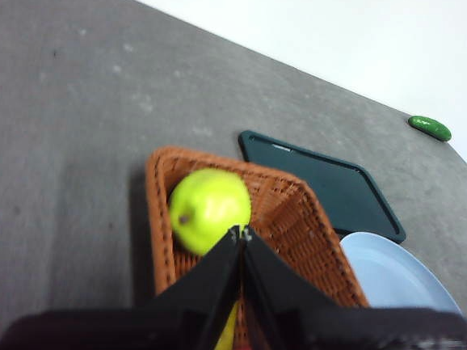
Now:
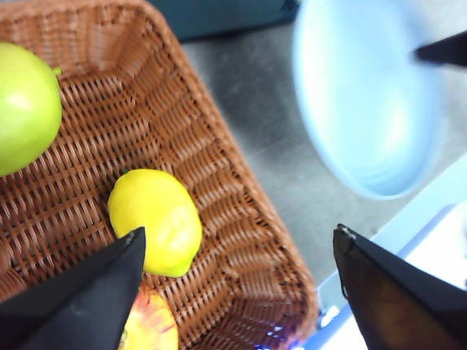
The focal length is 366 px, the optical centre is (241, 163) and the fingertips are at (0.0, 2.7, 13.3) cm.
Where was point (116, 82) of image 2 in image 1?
[268, 234]
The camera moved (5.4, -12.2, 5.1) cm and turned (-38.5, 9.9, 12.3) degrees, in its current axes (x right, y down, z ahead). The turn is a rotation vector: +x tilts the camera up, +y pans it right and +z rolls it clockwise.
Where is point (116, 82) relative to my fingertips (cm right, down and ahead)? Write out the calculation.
Same point in image 1: (268, 234)
Lens distortion: small
Corrected for the turn = (268, 234) rotated by (38.5, -9.9, -12.3) degrees = (189, -27)
Shift in y = -27 - 82 = -109 px
Pixels from centre = -27 - 163 = -190 px
Depth = (focal length · move down - pixels from centre · move ahead) / shift = (366 · (-12.2) - (-190) · 5.1) / (-109) = (-4465.2 - (-969)) / (-109) = -3496.2 / (-109) = 32.1 cm
Right of the camera = (x - centre x) · depth / focal length = (116 - 241) · 32.1 / 366 = -11.0 cm
Down from the camera = (y - centre y) · depth / focal length = (82 - 163) · 32.1 / 366 = -7.1 cm
From the fingertips = (right, down, depth) - fingertips = (-11.0, -7.1, 32.1) - (0.0, 2.7, 13.3) = (-11.0, -9.8, 18.8) cm
Between the fingers? no
